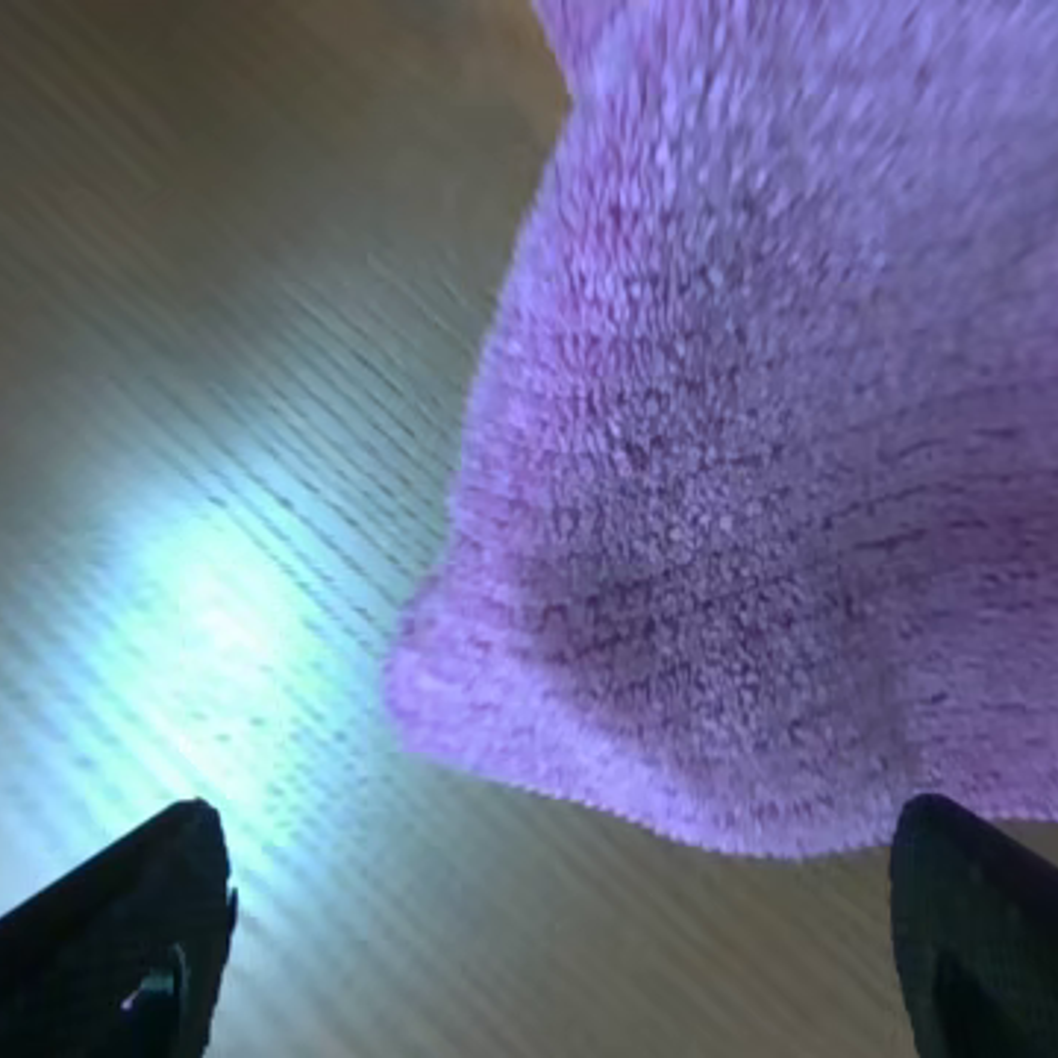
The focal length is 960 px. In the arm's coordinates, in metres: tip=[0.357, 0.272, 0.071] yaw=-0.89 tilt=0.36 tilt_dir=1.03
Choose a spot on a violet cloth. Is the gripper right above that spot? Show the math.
Violet cloth: at (977, 489)
Where the gripper would land: (597, 700)
Error right in the picture ≈ 0.061 m
Error up in the picture ≈ 0.036 m
Picture right, in the arm's axes = (cos(yaw), sin(yaw)) = (cos(-0.89), sin(-0.89)) = (0.629, -0.777)
Picture up, in the arm's axes = (-sin(yaw), cos(yaw)) = (0.777, 0.629)
Move = error right × picture right + error up × picture up = 0.061 × (0.629, -0.777) + 0.036 × (0.777, 0.629) = (0.066, -0.025) m
New position = tip + move = (0.357, 0.272) + (0.066, -0.025) = (0.423, 0.247) m
Distance to move = √(0.066² + (-0.025)²) = 0.071 m
Lined up (within 0.02 m)? 0.071 ≥ 0.02, so no
